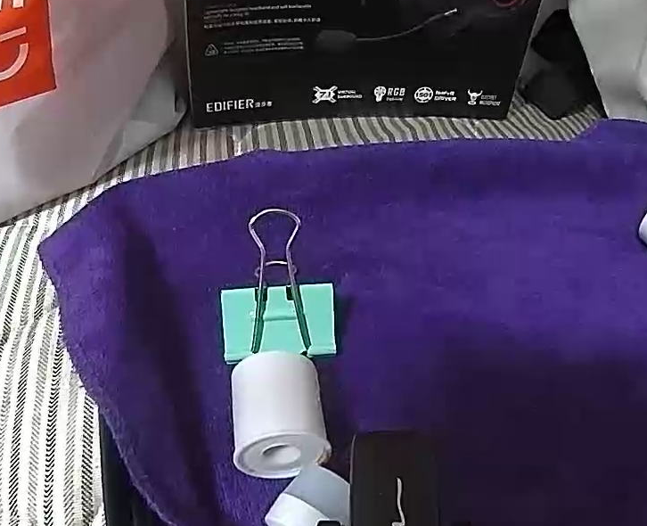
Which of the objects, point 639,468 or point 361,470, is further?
point 639,468

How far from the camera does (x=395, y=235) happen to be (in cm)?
25.3

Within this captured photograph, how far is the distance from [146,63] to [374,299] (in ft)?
0.606

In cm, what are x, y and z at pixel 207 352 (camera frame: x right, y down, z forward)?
(-4.4, 3.2, 20.2)

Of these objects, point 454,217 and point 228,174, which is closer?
point 228,174

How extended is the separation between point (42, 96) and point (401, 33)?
7.90 inches

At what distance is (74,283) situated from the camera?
0.190 meters

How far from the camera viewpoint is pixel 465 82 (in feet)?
1.114

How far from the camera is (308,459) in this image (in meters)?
0.158

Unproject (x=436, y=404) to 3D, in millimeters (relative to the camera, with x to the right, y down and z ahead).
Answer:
(40, 50, 188)

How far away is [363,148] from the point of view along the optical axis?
25.0 cm

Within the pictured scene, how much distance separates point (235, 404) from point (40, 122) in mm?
172

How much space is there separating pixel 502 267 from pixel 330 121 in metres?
0.157

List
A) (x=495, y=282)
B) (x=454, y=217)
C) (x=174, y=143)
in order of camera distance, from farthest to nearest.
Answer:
(x=174, y=143) > (x=454, y=217) > (x=495, y=282)

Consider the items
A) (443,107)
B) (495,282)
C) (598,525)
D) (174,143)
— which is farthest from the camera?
(443,107)

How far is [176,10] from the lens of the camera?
0.944 feet

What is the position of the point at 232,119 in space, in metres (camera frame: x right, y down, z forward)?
(-0.058, -0.091, 0.333)

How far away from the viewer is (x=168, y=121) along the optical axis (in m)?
0.320

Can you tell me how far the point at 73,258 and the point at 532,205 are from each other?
21.9cm

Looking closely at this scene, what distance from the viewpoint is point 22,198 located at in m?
0.261

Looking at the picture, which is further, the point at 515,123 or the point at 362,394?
the point at 515,123

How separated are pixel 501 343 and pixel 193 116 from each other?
0.228 meters

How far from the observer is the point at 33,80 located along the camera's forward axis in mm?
210
